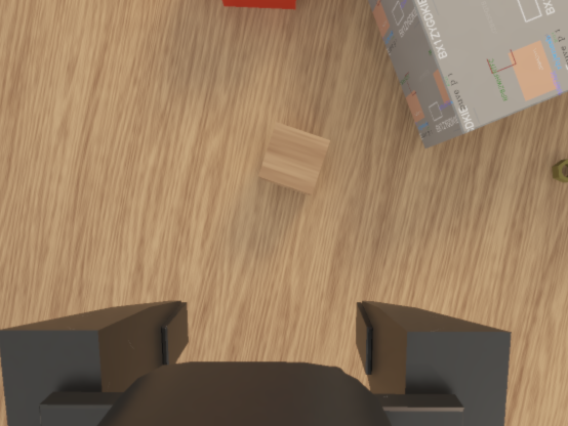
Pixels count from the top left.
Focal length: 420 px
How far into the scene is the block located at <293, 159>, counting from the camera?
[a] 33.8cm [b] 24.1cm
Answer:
b
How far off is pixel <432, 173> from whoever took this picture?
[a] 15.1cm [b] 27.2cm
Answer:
b
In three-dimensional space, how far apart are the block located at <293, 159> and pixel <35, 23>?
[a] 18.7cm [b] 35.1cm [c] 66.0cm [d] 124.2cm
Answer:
a
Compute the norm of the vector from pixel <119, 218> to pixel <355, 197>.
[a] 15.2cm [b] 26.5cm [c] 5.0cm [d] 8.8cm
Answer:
a
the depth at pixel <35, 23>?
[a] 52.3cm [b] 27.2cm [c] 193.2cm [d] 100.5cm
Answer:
b
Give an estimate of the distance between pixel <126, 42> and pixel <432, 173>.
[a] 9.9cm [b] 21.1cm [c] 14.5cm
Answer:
b
